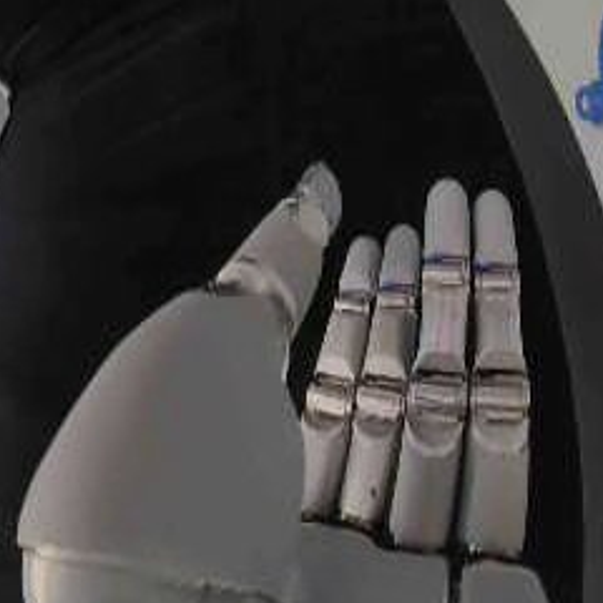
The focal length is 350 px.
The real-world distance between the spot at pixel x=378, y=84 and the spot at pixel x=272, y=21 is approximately 14 inches.
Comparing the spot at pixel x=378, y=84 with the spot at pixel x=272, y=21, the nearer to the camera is the spot at pixel x=378, y=84.
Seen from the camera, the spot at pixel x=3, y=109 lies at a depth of 49 inches.
